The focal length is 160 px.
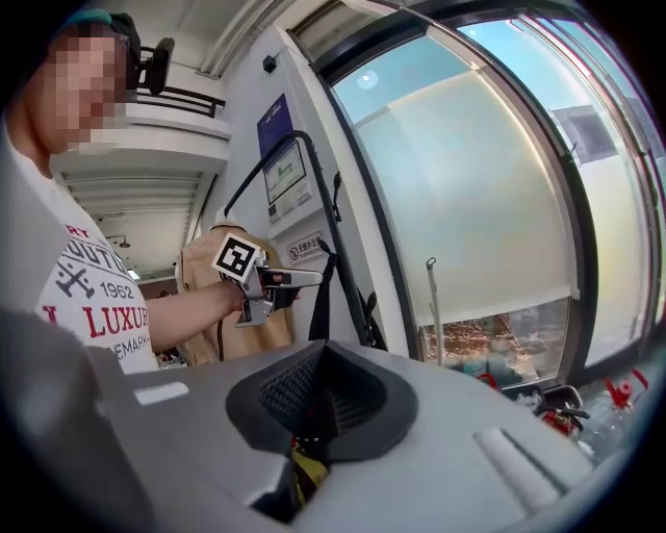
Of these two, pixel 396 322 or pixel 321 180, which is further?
pixel 396 322

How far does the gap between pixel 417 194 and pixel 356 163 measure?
0.352m

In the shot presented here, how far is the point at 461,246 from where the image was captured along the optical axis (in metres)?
0.631

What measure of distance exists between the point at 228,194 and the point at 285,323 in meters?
1.246

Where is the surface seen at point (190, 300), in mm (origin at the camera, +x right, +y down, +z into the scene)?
(-275, 72, 242)

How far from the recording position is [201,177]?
60.38 inches

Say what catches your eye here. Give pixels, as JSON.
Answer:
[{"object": "strap", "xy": [316, 303]}]

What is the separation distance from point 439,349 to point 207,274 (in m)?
1.041

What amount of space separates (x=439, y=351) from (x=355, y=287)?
48.9cm

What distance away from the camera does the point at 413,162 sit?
0.696m

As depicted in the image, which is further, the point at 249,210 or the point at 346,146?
the point at 249,210

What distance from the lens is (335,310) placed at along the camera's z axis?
0.676 m

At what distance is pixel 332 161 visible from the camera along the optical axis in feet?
1.819

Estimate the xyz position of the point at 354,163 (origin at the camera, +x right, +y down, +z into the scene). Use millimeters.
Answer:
(111, -500, 710)

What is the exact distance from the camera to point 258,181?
0.873 m

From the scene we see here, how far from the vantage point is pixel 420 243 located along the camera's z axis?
2.425 ft

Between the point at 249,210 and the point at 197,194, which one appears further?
the point at 197,194

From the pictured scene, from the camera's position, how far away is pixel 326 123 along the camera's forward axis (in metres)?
0.592
